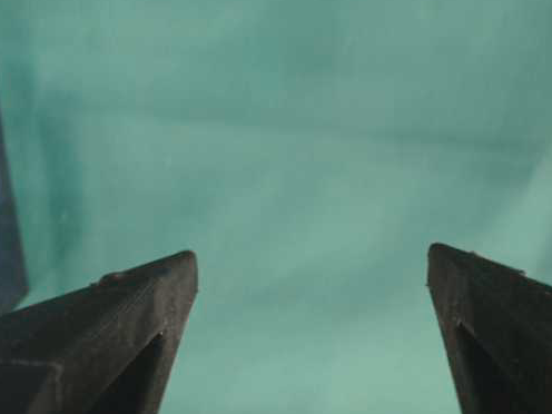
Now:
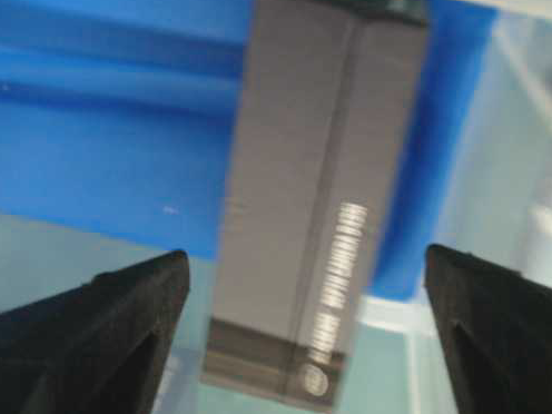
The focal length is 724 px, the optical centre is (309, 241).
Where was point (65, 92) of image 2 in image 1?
out of view
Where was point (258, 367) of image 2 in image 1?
out of view
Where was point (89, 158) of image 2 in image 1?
out of view
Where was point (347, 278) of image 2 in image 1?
out of view
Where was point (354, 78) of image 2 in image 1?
out of view
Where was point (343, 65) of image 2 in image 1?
out of view
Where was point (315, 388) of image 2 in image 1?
out of view
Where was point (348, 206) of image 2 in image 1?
out of view
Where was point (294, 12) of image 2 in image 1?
out of view
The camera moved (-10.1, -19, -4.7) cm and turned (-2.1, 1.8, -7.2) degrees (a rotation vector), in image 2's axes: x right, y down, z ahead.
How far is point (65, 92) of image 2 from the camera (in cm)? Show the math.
Match in image 1: out of view, so can't triangulate
Estimated depth ≈ 31.9 cm
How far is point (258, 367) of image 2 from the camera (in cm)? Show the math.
Match in image 1: out of view, so can't triangulate
Estimated depth ≈ 26.0 cm
